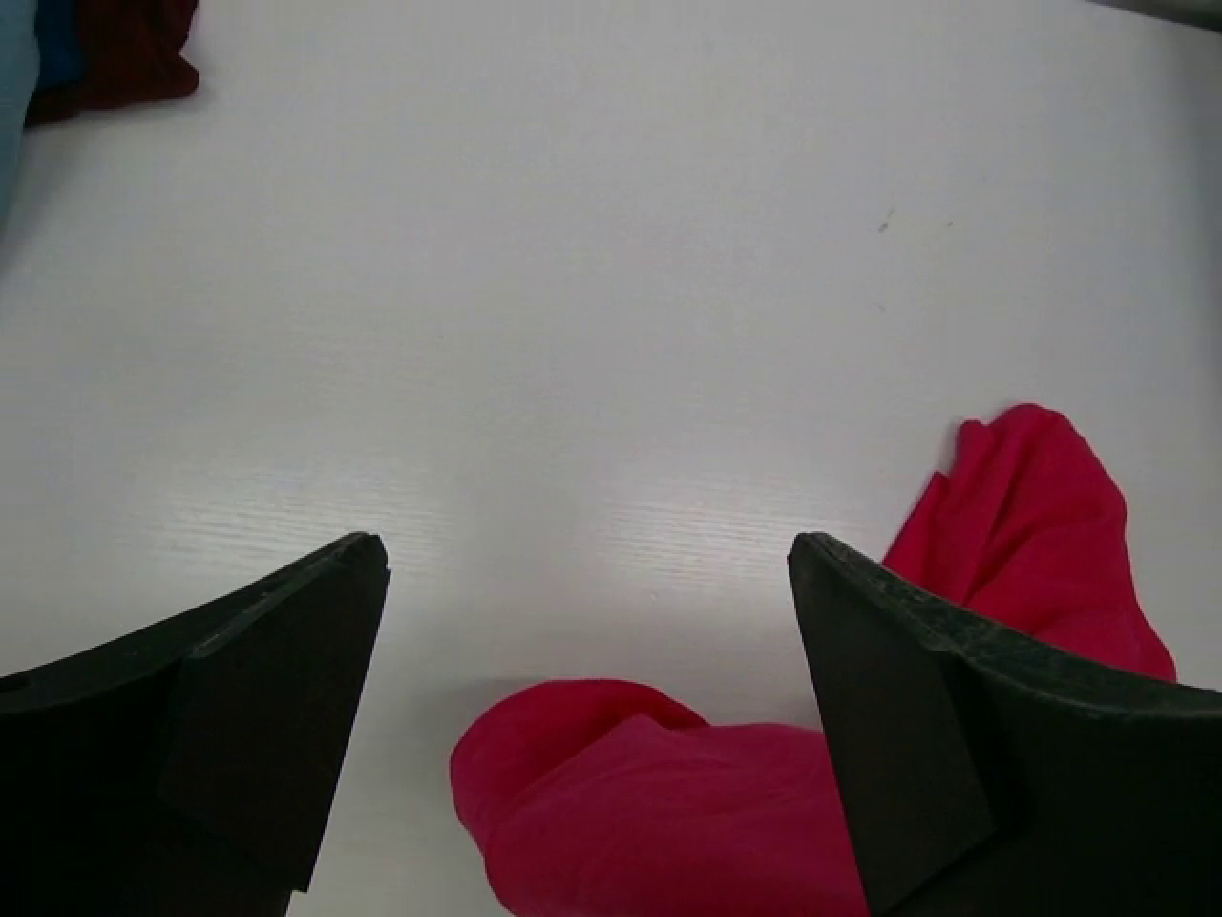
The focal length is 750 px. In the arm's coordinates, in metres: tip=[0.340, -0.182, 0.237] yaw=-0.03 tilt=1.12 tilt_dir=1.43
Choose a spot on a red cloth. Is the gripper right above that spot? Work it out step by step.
Red cloth: pixel (134, 39)
Where the gripper would land: (502, 602)
Offset right in the image ≈ -0.174 m
Offset up in the image ≈ 0.244 m
Image right, in the arm's axes = (cos(yaw), sin(yaw)) = (cos(-0.03), sin(-0.03)) = (1.000, -0.030)
Image up, in the arm's axes = (-sin(yaw), cos(yaw)) = (0.030, 1.000)
Move = offset right * image right + offset up * image up = -0.174 * (1.000, -0.030) + 0.244 * (0.030, 1.000) = (-0.167, 0.249) m
Target = tip + move = (0.340, -0.182) + (-0.167, 0.249) = (0.173, 0.067) m
Length of the move = sqrt((-0.167)^2 + 0.249^2) = 0.300 m
Lined up (within 0.02 m)? 0.300 >= 0.02, so no
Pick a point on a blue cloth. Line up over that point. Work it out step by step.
Blue cloth: pixel (62, 52)
Where the gripper would land: (502, 602)
Offset right in the image ≈ -0.200 m
Offset up in the image ≈ 0.230 m
Image right, in the arm's axes = (cos(yaw), sin(yaw)) = (cos(-0.03), sin(-0.03)) = (1.000, -0.030)
Image up, in the arm's axes = (-sin(yaw), cos(yaw)) = (0.030, 1.000)
Move = offset right * image right + offset up * image up = -0.200 * (1.000, -0.030) + 0.230 * (0.030, 1.000) = (-0.193, 0.236) m
Target = tip + move = (0.340, -0.182) + (-0.193, 0.236) = (0.147, 0.054) m
Length of the move = sqrt((-0.193)^2 + 0.236^2) = 0.305 m
Lined up already (within 0.02 m)? 0.305 >= 0.02, so no
